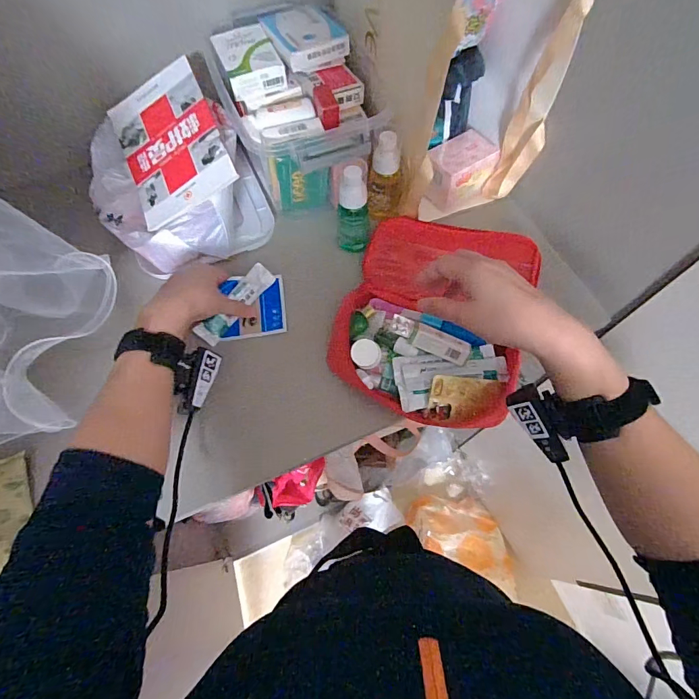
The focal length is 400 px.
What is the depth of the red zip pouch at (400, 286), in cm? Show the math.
Opposite edges: (454, 226), (414, 421)
Actual span ≈ 25.6 cm
Span in pixels = √((454 - 414)² + (421 - 226)²) = 199 px
Depth = focal length × actual span / span in pixels = 400 × 25.6 / 199 = 51.5 cm
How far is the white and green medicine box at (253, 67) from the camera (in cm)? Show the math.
Opposite edges: (238, 27), (264, 96)
Actual span ≈ 10.1 cm
Span in pixels = √((264 - 238)² + (96 - 27)²) = 74 px
Depth = focal length × actual span / span in pixels = 400 × 10.1 / 74 = 54.6 cm
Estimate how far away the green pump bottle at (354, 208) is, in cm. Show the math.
Opposite edges: (353, 164), (353, 253)
Actual span ≈ 11.9 cm
Span in pixels = 253 - 164 = 89 px
Depth = focal length × actual span / span in pixels = 400 × 11.9 / 89 = 53.5 cm
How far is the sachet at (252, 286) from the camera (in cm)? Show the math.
Opposite edges: (263, 265), (230, 299)
Actual span ≈ 6.6 cm
Span in pixels = √((263 - 230)² + (299 - 265)²) = 47 px
Depth = focal length × actual span / span in pixels = 400 × 6.6 / 47 = 56.2 cm
